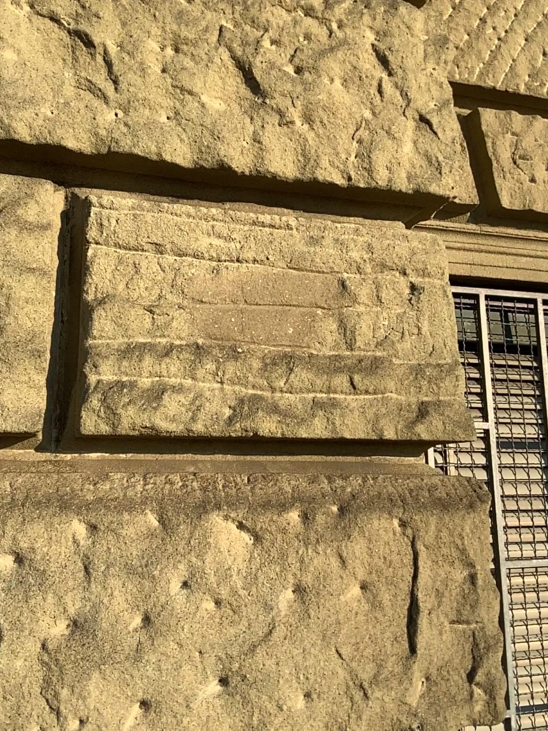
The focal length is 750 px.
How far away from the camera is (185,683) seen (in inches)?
47.6

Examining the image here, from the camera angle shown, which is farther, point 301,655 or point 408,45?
point 408,45

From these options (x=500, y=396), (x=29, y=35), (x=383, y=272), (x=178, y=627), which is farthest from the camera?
(x=500, y=396)

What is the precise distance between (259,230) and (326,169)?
193mm

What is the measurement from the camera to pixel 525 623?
7.10 ft

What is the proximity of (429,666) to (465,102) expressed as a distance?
4.86 ft

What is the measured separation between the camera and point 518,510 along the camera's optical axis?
7.23 feet

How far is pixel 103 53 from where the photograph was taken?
4.47 feet

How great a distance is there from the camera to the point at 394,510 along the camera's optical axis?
1.38 m

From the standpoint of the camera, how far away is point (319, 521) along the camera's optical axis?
4.36 ft

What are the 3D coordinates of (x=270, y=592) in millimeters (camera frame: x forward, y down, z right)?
(1280, 377, -7)

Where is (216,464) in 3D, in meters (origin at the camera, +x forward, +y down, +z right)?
(1.36, 0.18, -0.10)

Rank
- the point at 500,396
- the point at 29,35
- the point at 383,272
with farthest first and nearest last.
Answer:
1. the point at 500,396
2. the point at 383,272
3. the point at 29,35

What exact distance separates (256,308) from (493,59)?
1252 mm

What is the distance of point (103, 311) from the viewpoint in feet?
4.24

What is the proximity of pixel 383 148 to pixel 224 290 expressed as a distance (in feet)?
1.53

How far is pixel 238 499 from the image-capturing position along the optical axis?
1298 mm

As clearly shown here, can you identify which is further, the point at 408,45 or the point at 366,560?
the point at 408,45

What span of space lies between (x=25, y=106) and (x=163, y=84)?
0.26 meters

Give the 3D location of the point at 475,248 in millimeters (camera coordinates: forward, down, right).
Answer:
(2098, -327, 560)

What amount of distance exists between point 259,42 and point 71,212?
53cm

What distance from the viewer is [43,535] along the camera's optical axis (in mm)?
1178
